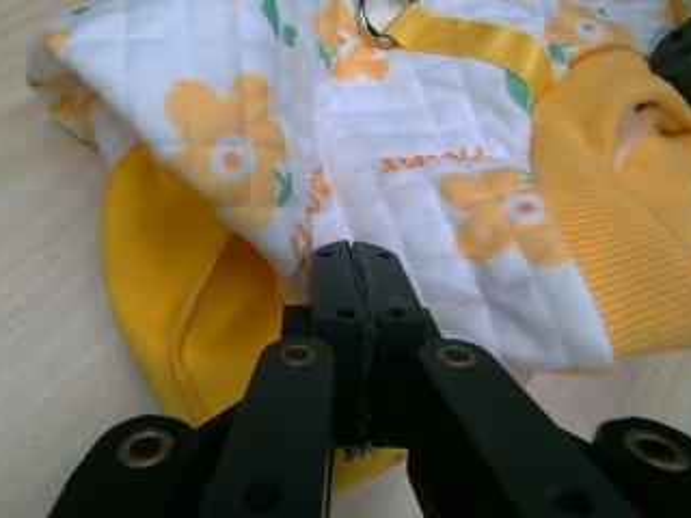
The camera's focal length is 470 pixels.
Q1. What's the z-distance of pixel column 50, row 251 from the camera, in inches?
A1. 4.5 in.

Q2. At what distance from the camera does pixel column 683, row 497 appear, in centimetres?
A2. Its depth is about 5.2 cm.

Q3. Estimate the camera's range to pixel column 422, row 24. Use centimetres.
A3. About 14.4 cm.

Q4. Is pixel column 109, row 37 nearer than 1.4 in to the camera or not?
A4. no

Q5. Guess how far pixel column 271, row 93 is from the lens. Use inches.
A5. Approximately 3.7 in.

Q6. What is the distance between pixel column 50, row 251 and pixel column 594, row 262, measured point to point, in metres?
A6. roughly 0.123 m

